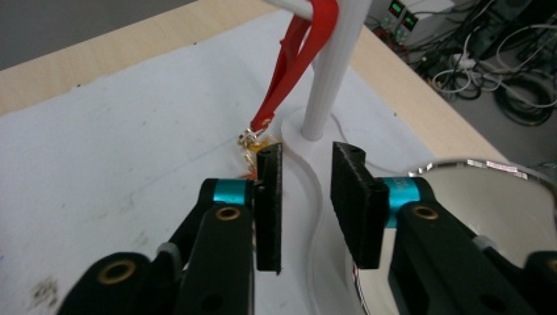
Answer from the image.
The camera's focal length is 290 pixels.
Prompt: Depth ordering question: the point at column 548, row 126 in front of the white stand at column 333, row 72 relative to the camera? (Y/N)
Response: N

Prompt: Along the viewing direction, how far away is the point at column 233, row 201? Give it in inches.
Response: 3.2 inches

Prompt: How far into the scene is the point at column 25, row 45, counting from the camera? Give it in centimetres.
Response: 115.1 centimetres

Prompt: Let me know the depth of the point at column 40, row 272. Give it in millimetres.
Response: 214 millimetres

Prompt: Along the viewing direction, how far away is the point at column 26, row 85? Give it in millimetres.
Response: 305 millimetres

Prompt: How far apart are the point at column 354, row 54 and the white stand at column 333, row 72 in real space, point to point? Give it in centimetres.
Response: 17.5 centimetres

